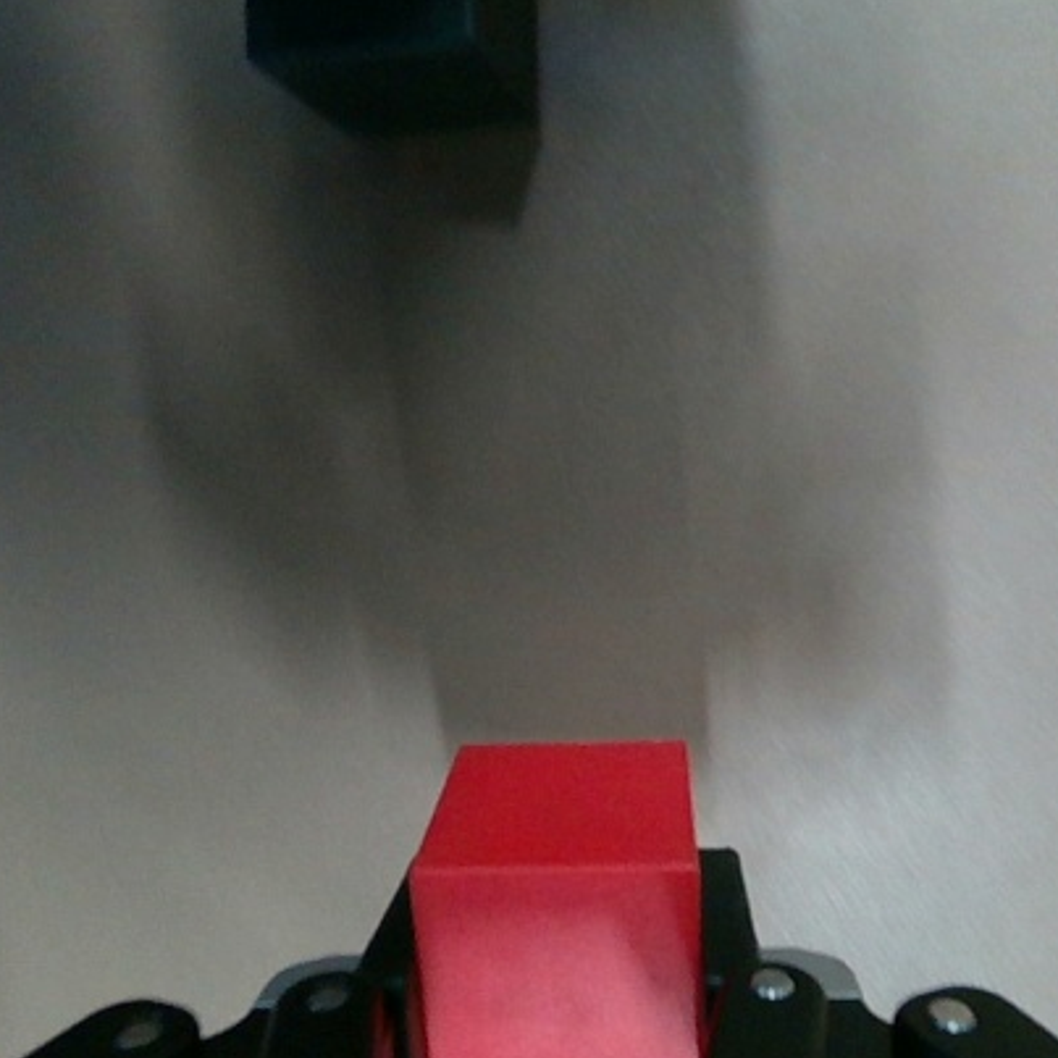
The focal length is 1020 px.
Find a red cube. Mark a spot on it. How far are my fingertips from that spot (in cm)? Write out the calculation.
Where the fingertips would meet: at (575, 904), depth: about 16.4 cm
Red cube: at (560, 917), depth: about 12.2 cm
Forward = object depth - fingertip depth = 12.2 - 16.4 = -4.2 cm
Right of the fingertips: about 0.1 cm
Down from the fingertips: about -1.4 cm
Straight-line distance = sqrt(forward^2 + right^2 + down^2) = sqrt((-4.2)^2 + 0.1^2 + (-1.4)^2) = 4.4 cm
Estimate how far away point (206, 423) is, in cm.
18.7
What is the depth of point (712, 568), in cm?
18.2
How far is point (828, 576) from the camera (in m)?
0.180
